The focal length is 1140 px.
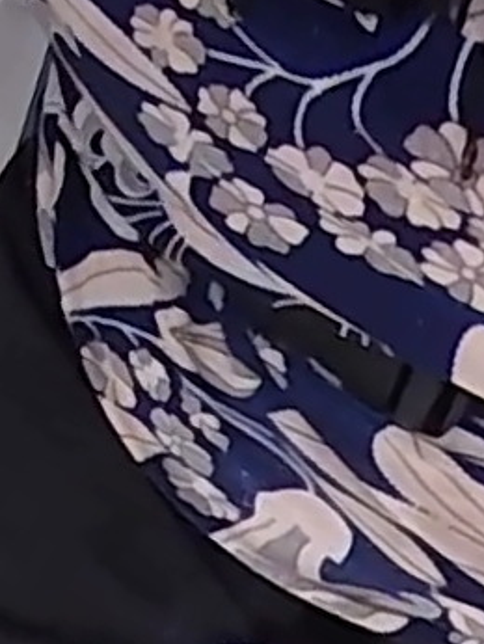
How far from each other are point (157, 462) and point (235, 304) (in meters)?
0.063

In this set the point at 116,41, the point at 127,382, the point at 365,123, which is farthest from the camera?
the point at 127,382

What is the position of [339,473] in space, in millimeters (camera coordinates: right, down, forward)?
(26, 40, 312)

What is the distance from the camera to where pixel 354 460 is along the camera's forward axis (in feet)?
1.018

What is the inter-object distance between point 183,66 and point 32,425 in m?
0.179

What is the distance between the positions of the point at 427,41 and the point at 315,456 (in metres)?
0.129

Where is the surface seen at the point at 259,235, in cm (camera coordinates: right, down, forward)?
(0.4, -2.1, 27.1)

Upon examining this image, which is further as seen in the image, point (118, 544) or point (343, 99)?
point (118, 544)

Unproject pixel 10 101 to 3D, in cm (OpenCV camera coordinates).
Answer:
(-11.4, -10.8, 54.7)

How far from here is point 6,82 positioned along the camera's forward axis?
547 mm

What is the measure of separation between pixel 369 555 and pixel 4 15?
344 millimetres

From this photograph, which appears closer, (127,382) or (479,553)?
(479,553)

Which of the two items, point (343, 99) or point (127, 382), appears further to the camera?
point (127, 382)

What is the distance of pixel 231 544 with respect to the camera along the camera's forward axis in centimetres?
34.8

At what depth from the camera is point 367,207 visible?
0.245 meters

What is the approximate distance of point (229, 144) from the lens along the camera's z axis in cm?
25.7

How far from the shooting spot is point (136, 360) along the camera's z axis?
339 mm

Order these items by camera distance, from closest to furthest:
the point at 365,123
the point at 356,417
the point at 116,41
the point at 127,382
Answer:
the point at 365,123, the point at 116,41, the point at 356,417, the point at 127,382

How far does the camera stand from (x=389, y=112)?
0.742 feet

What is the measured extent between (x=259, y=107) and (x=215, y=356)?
9.2cm

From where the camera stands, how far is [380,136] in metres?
0.228

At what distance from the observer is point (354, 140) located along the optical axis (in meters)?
0.235

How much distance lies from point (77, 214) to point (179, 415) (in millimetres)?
70
